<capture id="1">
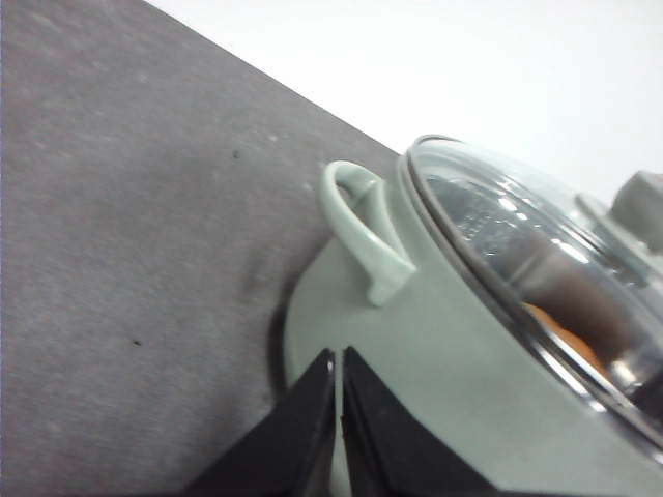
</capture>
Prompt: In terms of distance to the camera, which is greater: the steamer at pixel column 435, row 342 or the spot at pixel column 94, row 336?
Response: the spot at pixel column 94, row 336

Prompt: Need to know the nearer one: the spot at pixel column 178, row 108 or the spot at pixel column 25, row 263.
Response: the spot at pixel column 25, row 263

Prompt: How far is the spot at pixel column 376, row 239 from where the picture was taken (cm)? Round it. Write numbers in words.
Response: nineteen centimetres

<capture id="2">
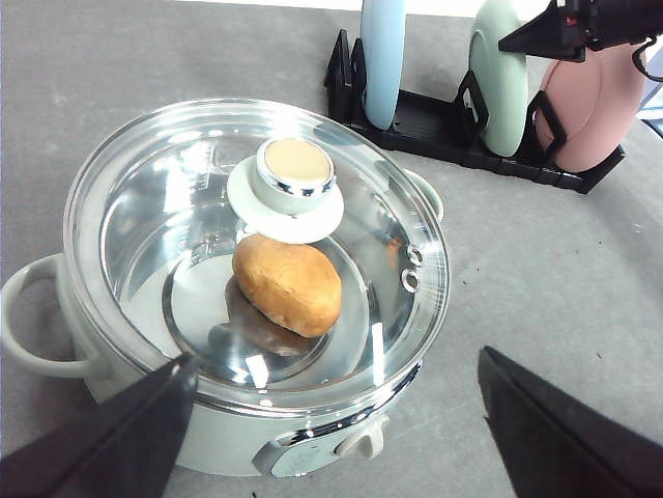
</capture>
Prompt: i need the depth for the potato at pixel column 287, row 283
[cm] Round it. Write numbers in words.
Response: thirty-three centimetres

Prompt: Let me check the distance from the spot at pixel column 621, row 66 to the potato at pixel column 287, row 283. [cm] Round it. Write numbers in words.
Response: forty-eight centimetres

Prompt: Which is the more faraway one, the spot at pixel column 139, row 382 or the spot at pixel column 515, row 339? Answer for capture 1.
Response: the spot at pixel column 139, row 382

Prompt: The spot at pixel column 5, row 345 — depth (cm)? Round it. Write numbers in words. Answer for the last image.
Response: twenty-three centimetres

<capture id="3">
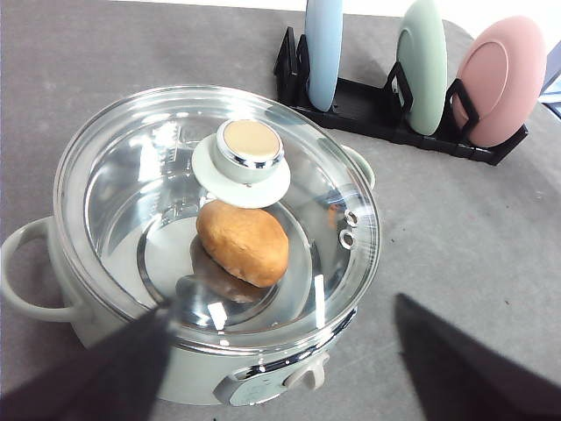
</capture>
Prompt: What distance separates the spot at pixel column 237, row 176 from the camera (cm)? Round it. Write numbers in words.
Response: twenty-six centimetres

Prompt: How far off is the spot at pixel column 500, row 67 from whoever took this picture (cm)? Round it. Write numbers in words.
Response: fifty-nine centimetres

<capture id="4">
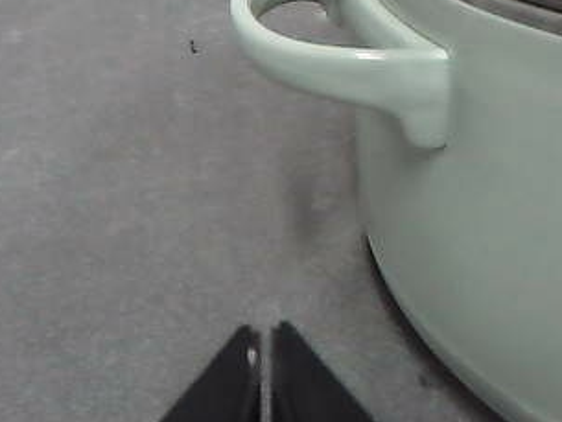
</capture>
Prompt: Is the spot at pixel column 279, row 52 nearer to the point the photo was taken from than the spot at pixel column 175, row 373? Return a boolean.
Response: true

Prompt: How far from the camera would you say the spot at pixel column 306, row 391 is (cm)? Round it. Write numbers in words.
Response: eleven centimetres

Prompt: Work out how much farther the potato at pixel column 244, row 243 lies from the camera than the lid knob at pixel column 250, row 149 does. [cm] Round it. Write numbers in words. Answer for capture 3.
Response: eight centimetres

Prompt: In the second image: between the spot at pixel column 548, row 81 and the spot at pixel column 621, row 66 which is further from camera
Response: the spot at pixel column 548, row 81

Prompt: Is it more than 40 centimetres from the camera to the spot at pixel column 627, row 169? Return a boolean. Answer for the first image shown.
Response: true

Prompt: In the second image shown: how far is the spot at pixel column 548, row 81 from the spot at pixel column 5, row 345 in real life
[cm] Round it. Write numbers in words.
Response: seventy-one centimetres

